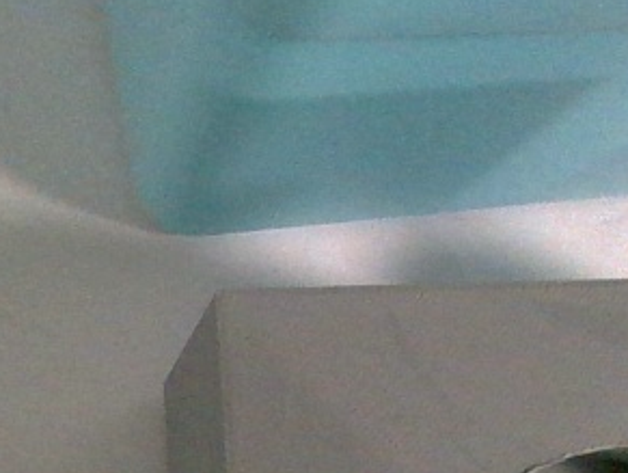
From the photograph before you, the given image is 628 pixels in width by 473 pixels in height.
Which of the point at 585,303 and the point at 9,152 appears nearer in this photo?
the point at 585,303

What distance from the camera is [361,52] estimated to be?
10.4 centimetres

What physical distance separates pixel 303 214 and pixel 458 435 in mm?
92

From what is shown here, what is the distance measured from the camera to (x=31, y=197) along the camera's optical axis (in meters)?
0.172

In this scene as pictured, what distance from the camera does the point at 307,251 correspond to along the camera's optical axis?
187mm

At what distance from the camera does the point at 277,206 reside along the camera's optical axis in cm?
16.6

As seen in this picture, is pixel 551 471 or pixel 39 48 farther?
pixel 39 48

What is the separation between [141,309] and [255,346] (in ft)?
0.284

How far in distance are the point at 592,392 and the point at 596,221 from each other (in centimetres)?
12.7

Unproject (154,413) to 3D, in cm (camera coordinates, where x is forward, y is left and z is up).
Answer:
(16.4, 3.1, -3.5)

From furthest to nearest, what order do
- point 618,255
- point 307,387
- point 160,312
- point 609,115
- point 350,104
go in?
point 618,255 > point 160,312 > point 609,115 > point 350,104 > point 307,387

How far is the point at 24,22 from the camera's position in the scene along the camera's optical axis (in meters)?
0.185

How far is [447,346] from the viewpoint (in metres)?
0.094

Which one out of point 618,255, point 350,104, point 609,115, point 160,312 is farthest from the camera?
point 618,255

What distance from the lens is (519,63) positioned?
0.117m

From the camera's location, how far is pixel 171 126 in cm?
13.8

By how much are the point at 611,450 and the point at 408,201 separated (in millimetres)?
92

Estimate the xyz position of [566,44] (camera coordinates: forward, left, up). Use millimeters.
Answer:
(113, -31, 23)

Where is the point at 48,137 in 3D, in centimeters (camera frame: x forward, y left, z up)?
(17.8, 5.5, 2.1)

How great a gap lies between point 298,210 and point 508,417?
0.286ft

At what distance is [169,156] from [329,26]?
0.189 feet

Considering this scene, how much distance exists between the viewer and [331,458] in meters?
0.088
